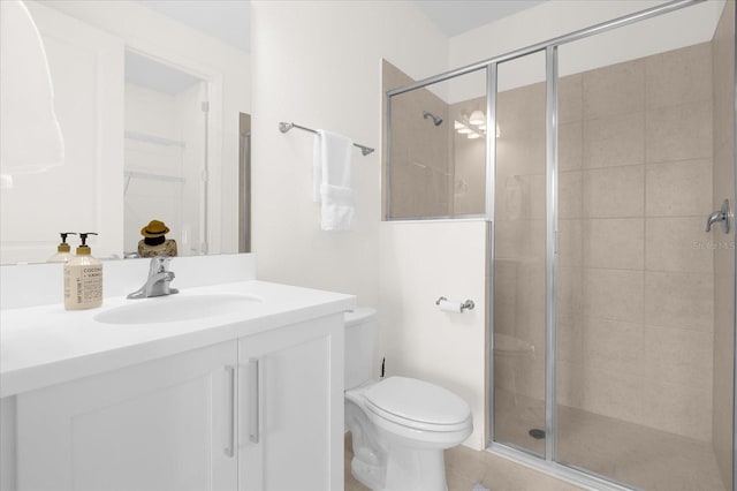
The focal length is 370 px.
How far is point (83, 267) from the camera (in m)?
0.917
